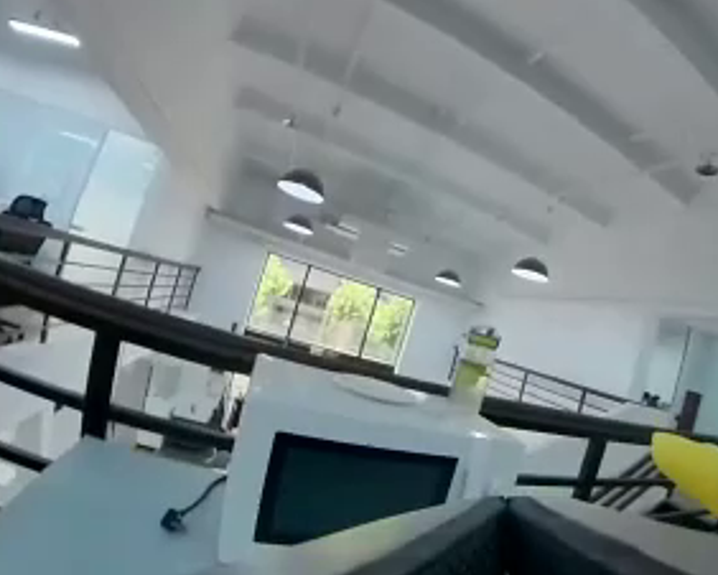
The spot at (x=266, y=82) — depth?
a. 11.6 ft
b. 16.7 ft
b

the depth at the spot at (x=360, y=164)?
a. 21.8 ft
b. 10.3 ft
a

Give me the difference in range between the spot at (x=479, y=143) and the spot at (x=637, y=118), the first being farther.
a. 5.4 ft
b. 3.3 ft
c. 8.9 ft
a

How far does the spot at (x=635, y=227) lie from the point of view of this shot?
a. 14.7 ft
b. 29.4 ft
a

